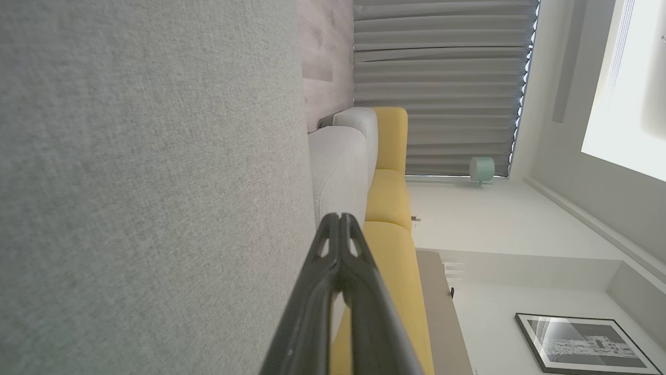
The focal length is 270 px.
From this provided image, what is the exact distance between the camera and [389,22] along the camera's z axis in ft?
10.324

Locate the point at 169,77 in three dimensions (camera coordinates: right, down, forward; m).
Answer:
(-0.087, -0.059, 0.146)

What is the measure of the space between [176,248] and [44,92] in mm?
89

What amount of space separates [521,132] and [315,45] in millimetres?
2767

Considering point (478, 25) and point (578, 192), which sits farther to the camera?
point (478, 25)

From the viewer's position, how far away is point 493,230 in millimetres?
2173

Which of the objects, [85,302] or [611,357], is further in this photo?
[611,357]

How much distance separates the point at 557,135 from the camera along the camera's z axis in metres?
2.832

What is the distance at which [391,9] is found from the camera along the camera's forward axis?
3103 millimetres

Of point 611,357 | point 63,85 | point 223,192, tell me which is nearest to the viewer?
point 63,85

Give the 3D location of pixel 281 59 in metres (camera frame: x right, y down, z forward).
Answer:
(-0.056, -0.137, 0.298)

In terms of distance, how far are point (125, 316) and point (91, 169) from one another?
0.222ft

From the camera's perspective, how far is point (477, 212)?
2.490 meters

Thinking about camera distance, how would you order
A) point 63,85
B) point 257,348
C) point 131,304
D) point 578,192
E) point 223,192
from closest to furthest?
1. point 63,85
2. point 131,304
3. point 223,192
4. point 257,348
5. point 578,192

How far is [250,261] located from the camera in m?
0.223

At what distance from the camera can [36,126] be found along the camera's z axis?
90mm

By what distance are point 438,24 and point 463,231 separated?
2371 mm

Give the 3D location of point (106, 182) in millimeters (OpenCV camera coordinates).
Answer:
(-96, -2, 113)

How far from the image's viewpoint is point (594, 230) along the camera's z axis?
6.840 feet

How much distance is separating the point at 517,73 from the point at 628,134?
1.328 meters

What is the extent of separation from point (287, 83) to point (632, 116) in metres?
3.073

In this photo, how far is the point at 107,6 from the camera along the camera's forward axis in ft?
0.374

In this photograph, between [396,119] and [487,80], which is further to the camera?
[487,80]
